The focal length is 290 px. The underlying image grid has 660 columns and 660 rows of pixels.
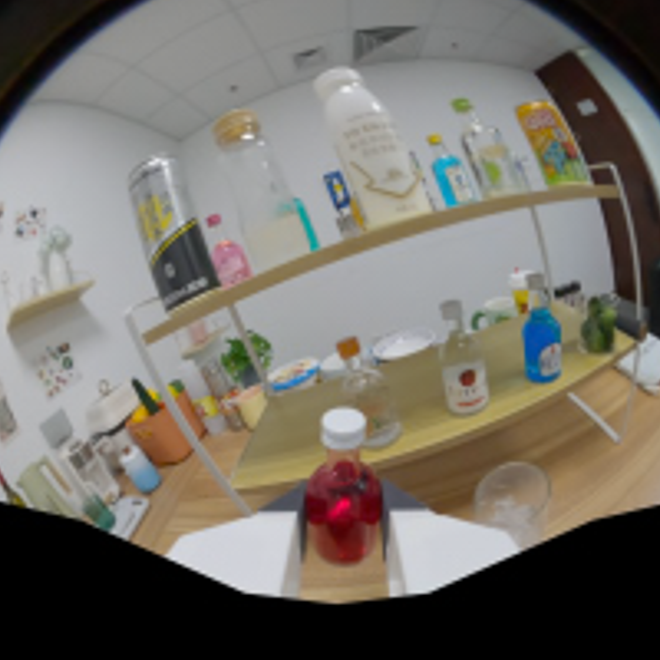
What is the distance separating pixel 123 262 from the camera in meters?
1.07

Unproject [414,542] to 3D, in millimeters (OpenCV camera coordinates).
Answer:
(24, 62, 65)

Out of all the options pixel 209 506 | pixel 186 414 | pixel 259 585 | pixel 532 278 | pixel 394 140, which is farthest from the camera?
pixel 186 414

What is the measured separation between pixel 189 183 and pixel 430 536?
2476 millimetres

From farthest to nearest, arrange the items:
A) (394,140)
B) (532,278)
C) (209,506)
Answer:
(209,506) > (532,278) > (394,140)

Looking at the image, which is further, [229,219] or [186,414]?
[229,219]

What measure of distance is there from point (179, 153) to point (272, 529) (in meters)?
2.62

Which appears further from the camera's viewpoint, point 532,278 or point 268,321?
point 268,321

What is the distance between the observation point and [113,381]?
86.6 centimetres

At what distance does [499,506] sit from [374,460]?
0.431 ft

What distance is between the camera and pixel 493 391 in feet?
0.78

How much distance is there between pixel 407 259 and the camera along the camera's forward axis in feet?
6.34

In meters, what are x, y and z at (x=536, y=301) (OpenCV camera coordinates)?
(0.179, -0.027, 0.203)

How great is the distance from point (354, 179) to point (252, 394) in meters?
0.62

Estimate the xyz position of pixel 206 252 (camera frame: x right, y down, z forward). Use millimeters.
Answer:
(-102, -65, 217)

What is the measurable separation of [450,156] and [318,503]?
0.34 meters

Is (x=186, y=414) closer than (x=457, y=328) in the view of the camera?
No

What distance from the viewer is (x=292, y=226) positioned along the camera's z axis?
199 mm

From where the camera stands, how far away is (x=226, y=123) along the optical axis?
0.17 m

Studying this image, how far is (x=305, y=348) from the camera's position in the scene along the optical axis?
2152mm

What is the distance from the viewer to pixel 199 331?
1.42 meters

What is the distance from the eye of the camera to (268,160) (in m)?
0.19

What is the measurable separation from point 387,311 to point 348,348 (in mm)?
1869
